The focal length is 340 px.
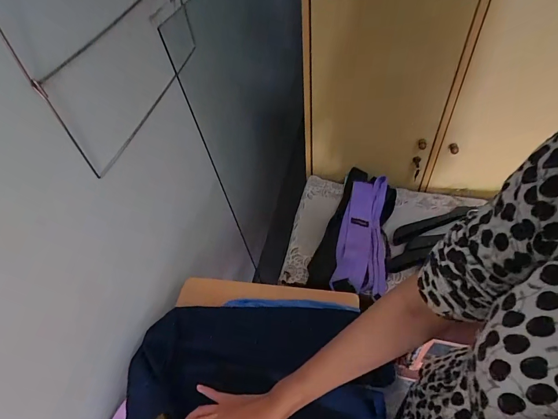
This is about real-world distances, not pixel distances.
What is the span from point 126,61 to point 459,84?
30.54 inches

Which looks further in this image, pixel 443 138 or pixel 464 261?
pixel 443 138

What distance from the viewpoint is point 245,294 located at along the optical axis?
0.744 m

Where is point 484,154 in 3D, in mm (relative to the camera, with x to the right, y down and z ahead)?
(601, -160, 990)

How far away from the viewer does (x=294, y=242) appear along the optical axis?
0.940m

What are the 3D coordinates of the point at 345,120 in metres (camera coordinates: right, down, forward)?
(0.176, -0.236, 0.892)

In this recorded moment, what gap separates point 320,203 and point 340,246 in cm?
22.7

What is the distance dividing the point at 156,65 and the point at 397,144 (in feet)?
2.425

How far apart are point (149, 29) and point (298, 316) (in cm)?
64.4

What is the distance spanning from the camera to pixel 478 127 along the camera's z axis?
0.934 metres

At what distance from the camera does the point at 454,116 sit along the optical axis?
859 mm

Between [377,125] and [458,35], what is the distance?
11.02 inches

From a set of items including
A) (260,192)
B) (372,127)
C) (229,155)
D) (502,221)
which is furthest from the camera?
(260,192)

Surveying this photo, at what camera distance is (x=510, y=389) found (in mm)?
217

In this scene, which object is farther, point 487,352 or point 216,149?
point 216,149

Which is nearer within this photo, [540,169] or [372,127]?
[540,169]

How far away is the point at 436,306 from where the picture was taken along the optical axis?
34.4 cm

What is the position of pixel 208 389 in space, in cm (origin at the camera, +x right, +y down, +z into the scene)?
(-10.6, 27.1, 51.0)

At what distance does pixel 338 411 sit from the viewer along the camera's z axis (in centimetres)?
53.3

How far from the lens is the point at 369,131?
98.4 centimetres

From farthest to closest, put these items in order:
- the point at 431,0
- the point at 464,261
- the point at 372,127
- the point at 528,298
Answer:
the point at 372,127 > the point at 431,0 > the point at 464,261 > the point at 528,298

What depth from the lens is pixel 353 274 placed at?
32.65 inches

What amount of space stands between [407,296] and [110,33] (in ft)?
2.592
